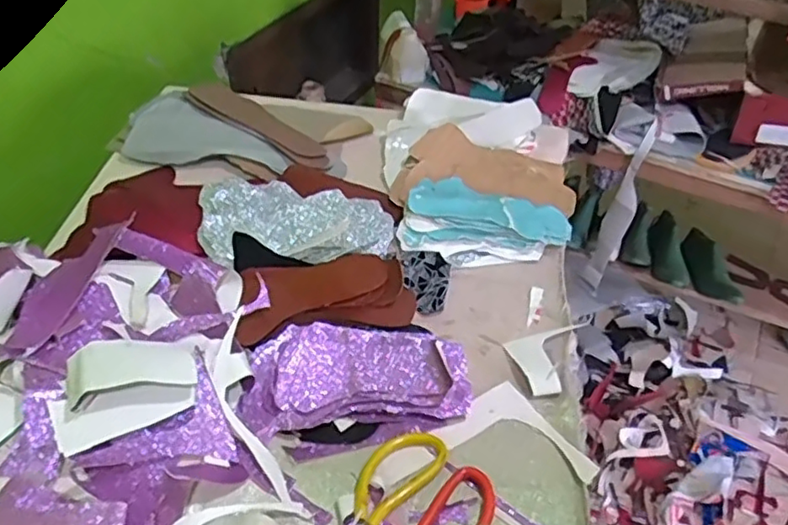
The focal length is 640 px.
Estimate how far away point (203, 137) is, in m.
0.867
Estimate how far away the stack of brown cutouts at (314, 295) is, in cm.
66.3
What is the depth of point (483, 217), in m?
0.760
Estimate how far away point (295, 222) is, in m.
0.734
